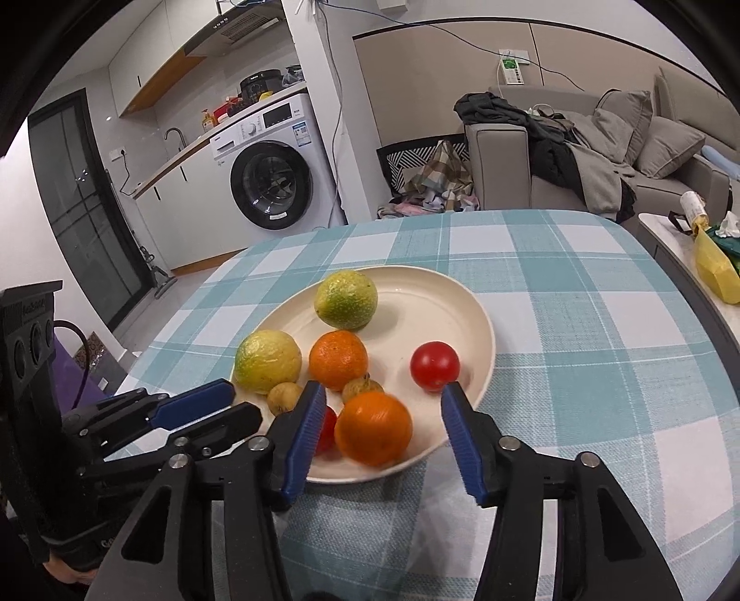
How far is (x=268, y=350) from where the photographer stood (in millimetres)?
181

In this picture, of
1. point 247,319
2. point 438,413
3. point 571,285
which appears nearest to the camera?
point 438,413

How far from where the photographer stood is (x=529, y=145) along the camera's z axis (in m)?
0.74

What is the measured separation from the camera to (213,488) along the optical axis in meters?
0.06

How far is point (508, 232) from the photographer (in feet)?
1.05

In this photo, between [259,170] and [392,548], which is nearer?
[392,548]

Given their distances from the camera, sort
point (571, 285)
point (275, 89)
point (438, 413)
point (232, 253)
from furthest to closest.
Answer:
point (232, 253) → point (275, 89) → point (571, 285) → point (438, 413)

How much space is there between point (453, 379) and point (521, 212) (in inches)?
12.57

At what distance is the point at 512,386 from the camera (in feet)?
0.56

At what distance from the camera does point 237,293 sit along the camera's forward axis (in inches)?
14.42

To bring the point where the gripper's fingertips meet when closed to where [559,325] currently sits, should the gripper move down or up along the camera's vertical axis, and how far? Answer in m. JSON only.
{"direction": "up", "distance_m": 0.033}

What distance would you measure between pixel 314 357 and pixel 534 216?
0.35 metres

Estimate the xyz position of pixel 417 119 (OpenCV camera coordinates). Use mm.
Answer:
(190, -1149, 1309)

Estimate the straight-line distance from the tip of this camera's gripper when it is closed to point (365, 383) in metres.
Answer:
0.04

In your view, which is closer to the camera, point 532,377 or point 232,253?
point 532,377

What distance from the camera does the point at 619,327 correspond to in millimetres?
173

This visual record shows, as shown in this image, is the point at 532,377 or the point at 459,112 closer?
the point at 532,377

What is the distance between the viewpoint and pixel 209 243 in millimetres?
1611

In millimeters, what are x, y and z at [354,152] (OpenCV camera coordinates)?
(-131, -746, 1096)

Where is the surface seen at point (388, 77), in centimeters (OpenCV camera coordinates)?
(2.4, -136.6, 115.3)

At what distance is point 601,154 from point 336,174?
3.794 feet

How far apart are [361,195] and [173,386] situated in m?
1.18

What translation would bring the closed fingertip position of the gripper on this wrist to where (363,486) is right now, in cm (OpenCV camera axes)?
(-1.3, 5.8, 1.4)

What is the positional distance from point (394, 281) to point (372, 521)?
19.7 centimetres

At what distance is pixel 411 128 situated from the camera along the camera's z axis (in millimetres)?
1357

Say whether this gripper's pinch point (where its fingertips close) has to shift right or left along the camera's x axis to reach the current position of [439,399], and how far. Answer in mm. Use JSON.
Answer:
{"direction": "right", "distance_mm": 34}

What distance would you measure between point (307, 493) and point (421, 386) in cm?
9.8
